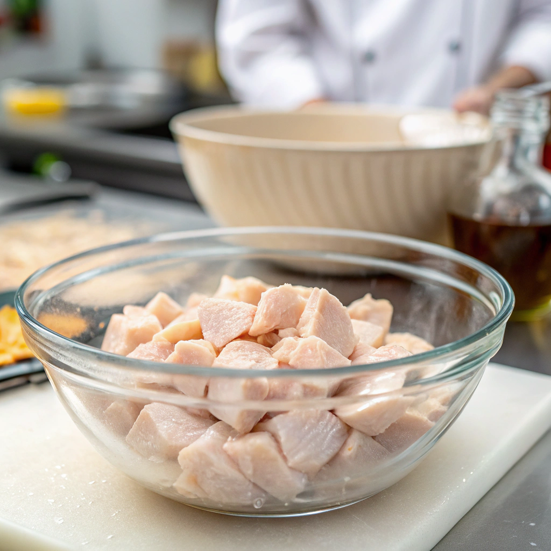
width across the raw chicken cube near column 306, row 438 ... 2.9 centimetres
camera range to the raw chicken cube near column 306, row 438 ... 46.8 centimetres
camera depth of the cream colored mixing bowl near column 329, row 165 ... 77.1 centimetres
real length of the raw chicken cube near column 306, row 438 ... 4.1 centimetres
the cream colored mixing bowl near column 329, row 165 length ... 23.3 centimetres
